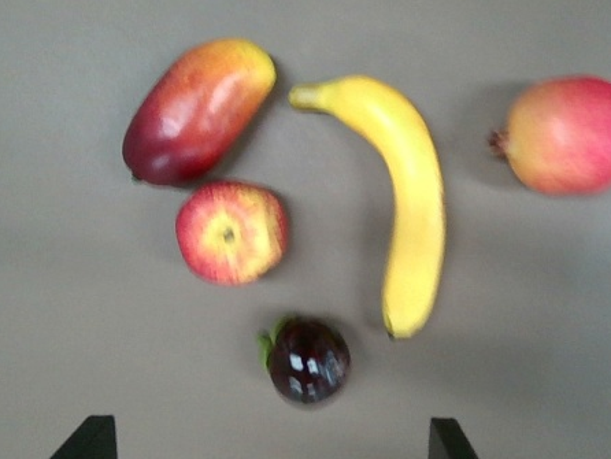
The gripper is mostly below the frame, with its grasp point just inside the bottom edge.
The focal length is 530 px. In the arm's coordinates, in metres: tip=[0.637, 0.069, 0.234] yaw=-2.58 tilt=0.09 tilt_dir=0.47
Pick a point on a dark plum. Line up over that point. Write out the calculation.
Dark plum: at (306, 355)
Spot straight below the gripper: (319, 301)
Gap right in the picture ≈ -0.006 m
Gap up in the picture ≈ -0.029 m
Picture right, in the arm's axes = (cos(yaw), sin(yaw)) = (cos(-2.58), sin(-2.58)) = (-0.846, -0.533)
Picture up, in the arm's axes = (-sin(yaw), cos(yaw)) = (0.533, -0.846)
Move = gap right × picture right + gap up × picture up = -0.006 × (-0.846, -0.533) + (-0.029) × (0.533, -0.846) = (-0.010, 0.028) m
Target = tip + move = (0.637, 0.069) + (-0.010, 0.028) = (0.627, 0.097) m
Distance to move = √((-0.010)² + 0.028²) = 0.030 m
Lined up before the move (within 0.02 m)? 0.030 ≥ 0.02, so no
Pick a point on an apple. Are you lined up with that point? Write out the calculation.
Apple: at (233, 229)
Spot straight below the gripper: (319, 301)
Gap right in the picture ≈ -0.050 m
Gap up in the picture ≈ 0.058 m
Picture right, in the arm's axes = (cos(yaw), sin(yaw)) = (cos(-2.58), sin(-2.58)) = (-0.846, -0.533)
Picture up, in the arm's axes = (-sin(yaw), cos(yaw)) = (0.533, -0.846)
Move = gap right × picture right + gap up × picture up = -0.050 × (-0.846, -0.533) + 0.058 × (0.533, -0.846) = (0.073, -0.022) m
Target = tip + move = (0.637, 0.069) + (0.073, -0.022) = (0.710, 0.047) m
Distance to move = √(0.073² + (-0.022)²) = 0.076 m
Lined up (within 0.02 m)? 0.076 ≥ 0.02, so no
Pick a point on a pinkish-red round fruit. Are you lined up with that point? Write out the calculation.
Pinkish-red round fruit: at (570, 137)
Spot straight below the gripper: (319, 301)
Gap right in the picture ≈ 0.153 m
Gap up in the picture ≈ 0.110 m
Picture right, in the arm's axes = (cos(yaw), sin(yaw)) = (cos(-2.58), sin(-2.58)) = (-0.846, -0.533)
Picture up, in the arm's axes = (-sin(yaw), cos(yaw)) = (0.533, -0.846)
Move = gap right × picture right + gap up × picture up = 0.153 × (-0.846, -0.533) + 0.110 × (0.533, -0.846) = (-0.071, -0.175) m
Target = tip + move = (0.637, 0.069) + (-0.071, -0.175) = (0.566, -0.106) m
Distance to move = √((-0.071)² + (-0.175)²) = 0.189 m
Lined up (within 0.02 m)? 0.189 ≥ 0.02, so no
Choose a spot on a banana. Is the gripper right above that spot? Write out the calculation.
Banana: at (376, 110)
Spot straight below the gripper: (319, 301)
Gap right in the picture ≈ 0.042 m
Gap up in the picture ≈ 0.134 m
Picture right, in the arm's axes = (cos(yaw), sin(yaw)) = (cos(-2.58), sin(-2.58)) = (-0.846, -0.533)
Picture up, in the arm's axes = (-sin(yaw), cos(yaw)) = (0.533, -0.846)
Move = gap right × picture right + gap up × picture up = 0.042 × (-0.846, -0.533) + 0.134 × (0.533, -0.846) = (0.036, -0.136) m
Target = tip + move = (0.637, 0.069) + (0.036, -0.136) = (0.673, -0.067) m
Distance to move = √(0.036² + (-0.136)²) = 0.141 m
Lined up (within 0.02 m)? 0.141 ≥ 0.02, so no
